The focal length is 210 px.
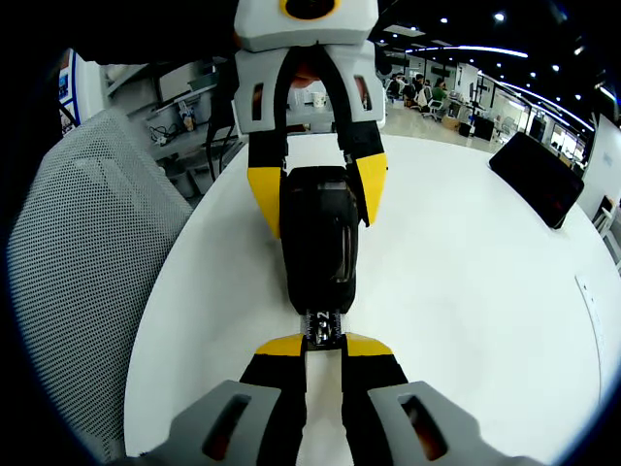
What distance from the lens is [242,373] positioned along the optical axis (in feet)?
0.365

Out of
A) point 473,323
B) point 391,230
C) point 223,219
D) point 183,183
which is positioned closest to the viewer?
point 473,323

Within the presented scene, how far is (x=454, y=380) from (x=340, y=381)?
8.4 centimetres

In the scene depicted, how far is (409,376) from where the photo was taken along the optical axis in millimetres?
105

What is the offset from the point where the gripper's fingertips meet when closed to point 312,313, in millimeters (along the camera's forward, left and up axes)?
(1, 8, 13)

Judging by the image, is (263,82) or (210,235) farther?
(210,235)

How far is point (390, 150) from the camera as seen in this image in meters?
0.353

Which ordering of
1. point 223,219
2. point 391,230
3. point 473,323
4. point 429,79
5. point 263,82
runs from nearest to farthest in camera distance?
point 263,82, point 473,323, point 391,230, point 223,219, point 429,79

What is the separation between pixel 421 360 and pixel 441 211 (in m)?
0.182

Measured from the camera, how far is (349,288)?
122 millimetres

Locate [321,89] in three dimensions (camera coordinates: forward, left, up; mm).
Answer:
(907, -17, 798)

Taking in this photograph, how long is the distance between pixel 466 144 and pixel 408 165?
11.793 ft

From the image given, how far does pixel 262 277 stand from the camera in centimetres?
16.9

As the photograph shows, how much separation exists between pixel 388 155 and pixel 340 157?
91 mm

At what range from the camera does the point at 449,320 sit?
0.129 metres

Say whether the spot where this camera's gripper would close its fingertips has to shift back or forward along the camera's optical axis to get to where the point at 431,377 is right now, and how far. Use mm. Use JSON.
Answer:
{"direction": "back", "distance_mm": 24}

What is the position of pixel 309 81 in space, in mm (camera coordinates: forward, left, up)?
(130, 8, 125)

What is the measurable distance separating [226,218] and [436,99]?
5.136 meters

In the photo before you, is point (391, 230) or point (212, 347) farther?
point (391, 230)

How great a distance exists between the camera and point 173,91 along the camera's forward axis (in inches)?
49.01

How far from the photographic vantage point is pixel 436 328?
0.417ft

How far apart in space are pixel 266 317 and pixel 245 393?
95 millimetres

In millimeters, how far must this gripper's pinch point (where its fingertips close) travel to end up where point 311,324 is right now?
12

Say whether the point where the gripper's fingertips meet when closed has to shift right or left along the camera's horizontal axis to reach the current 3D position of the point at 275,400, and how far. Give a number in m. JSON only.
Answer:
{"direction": "left", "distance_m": 0.018}

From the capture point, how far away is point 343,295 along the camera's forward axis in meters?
0.121

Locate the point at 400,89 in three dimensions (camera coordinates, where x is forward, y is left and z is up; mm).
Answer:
(3751, -1977, 3567)

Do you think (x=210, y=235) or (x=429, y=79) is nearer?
(x=210, y=235)
